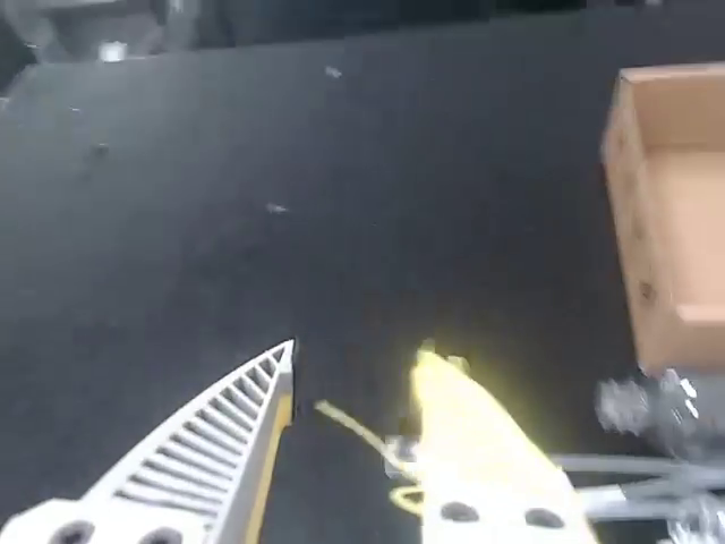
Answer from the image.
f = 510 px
Out of pixel (x=655, y=52) and pixel (x=152, y=349), closest to the camera is pixel (x=152, y=349).
The range from the camera to pixel (x=295, y=469) is 23.8cm.
Measured from the camera, pixel (x=39, y=232) is 38.8cm away.
The camera's distance to pixel (x=398, y=237) comes out to 30.3cm.
